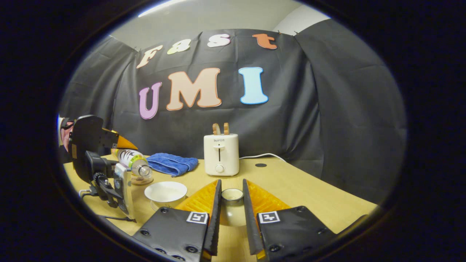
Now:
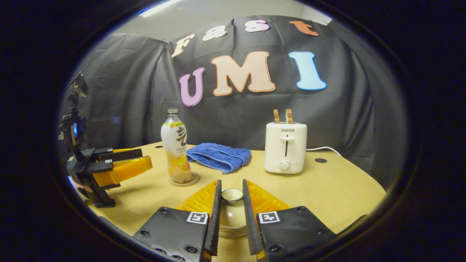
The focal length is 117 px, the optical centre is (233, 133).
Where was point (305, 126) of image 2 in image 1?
[235, 136]
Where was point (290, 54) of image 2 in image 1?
[240, 70]
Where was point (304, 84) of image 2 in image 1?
[247, 99]
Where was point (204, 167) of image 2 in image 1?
[157, 172]
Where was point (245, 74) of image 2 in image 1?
[196, 90]
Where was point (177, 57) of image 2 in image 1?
[141, 69]
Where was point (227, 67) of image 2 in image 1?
[181, 83]
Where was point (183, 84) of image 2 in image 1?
[142, 97]
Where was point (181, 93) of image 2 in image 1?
[139, 106]
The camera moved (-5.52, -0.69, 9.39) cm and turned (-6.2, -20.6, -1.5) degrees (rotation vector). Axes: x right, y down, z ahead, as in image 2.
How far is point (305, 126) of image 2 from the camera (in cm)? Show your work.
Same point in image 1: (235, 136)
Lens distortion: too large to triangulate
Estimated depth ≈ 30.0 cm
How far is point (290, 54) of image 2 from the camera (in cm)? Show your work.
Same point in image 1: (240, 70)
Lens distortion: too large to triangulate
Estimated depth ≈ 48.2 cm
